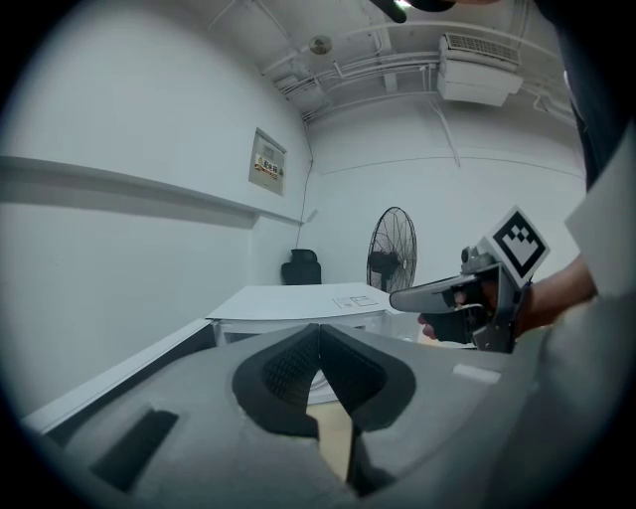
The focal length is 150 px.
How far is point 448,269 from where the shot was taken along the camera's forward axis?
124.6 centimetres

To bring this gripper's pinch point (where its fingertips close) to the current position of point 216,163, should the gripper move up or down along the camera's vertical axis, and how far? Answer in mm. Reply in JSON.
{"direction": "up", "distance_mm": 641}

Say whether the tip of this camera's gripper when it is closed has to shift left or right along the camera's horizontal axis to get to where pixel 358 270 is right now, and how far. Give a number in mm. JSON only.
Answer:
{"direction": "right", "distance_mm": 439}

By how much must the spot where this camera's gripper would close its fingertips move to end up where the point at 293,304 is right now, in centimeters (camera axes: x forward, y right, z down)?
(22.1, -6.4, 6.6)

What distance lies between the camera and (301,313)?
0.925 ft

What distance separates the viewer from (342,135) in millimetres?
1678

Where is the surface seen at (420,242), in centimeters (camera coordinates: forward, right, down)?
(137.1, 105.9, -11.1)

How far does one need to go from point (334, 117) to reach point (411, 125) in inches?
41.27

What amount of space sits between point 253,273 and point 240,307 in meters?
1.051

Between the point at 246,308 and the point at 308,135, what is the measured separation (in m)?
2.402

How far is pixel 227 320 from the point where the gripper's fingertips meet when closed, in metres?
0.230

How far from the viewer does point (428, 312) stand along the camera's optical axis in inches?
5.48

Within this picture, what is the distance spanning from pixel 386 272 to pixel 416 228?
29.44 inches

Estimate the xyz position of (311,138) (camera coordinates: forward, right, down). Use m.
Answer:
(1.848, -0.092, -1.636)

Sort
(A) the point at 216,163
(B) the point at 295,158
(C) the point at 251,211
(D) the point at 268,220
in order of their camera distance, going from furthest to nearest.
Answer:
(B) the point at 295,158 → (D) the point at 268,220 → (C) the point at 251,211 → (A) the point at 216,163

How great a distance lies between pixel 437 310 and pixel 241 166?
1317 mm

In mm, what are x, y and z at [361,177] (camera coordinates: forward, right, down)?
(1616, 506, -884)

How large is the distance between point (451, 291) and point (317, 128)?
2489mm

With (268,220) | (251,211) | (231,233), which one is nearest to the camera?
(231,233)

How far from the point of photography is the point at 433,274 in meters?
1.309

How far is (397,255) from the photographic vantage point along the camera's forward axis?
1009 millimetres

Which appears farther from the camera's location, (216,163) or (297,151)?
(297,151)

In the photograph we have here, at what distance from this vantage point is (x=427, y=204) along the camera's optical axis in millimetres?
1335

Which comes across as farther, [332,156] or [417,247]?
[332,156]

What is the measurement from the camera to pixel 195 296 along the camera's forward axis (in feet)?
2.699

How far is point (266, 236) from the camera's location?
53.06 inches

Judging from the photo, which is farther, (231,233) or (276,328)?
(231,233)
